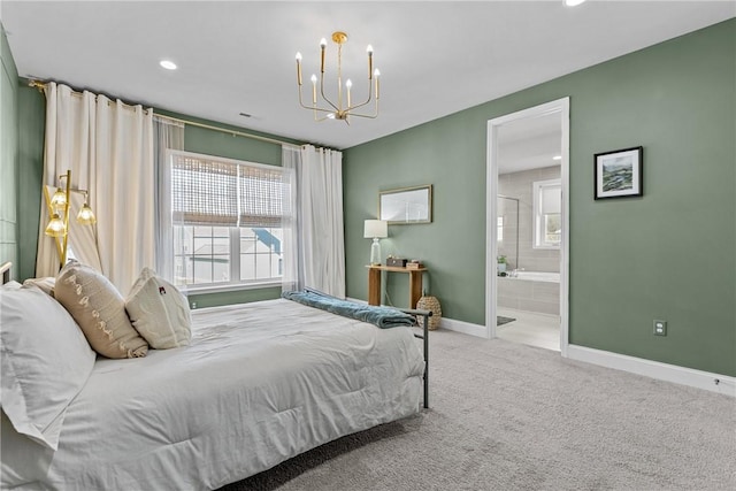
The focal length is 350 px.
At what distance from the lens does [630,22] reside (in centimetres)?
258

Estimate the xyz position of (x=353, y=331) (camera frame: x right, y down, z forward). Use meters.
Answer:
(-0.08, 0.48, 1.98)

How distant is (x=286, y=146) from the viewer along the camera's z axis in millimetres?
5305

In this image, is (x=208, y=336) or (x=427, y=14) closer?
(x=208, y=336)

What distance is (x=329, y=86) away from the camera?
3588mm

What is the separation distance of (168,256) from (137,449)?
3.40m

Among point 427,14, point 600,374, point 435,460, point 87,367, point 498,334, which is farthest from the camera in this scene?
point 498,334

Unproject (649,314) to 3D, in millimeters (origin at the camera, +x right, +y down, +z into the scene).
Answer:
(2325, 571, 2934)

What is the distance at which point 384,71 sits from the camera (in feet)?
10.8

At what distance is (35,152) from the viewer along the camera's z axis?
3451 millimetres

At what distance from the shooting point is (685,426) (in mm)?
2143

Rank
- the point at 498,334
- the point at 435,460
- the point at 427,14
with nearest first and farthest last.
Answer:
the point at 435,460
the point at 427,14
the point at 498,334

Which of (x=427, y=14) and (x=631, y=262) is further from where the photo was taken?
(x=631, y=262)

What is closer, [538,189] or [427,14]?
[427,14]

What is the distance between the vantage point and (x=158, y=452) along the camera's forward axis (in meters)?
1.27

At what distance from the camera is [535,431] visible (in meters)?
2.08

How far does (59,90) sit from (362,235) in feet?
13.0

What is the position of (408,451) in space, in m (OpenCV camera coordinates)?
(0.22, 1.09, 1.89)

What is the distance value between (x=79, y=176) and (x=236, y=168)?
1.74 metres

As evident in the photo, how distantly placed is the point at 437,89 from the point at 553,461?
3.32 meters

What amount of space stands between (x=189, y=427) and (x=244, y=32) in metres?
2.67

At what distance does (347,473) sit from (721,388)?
279 cm

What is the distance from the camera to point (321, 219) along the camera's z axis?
5.59 metres
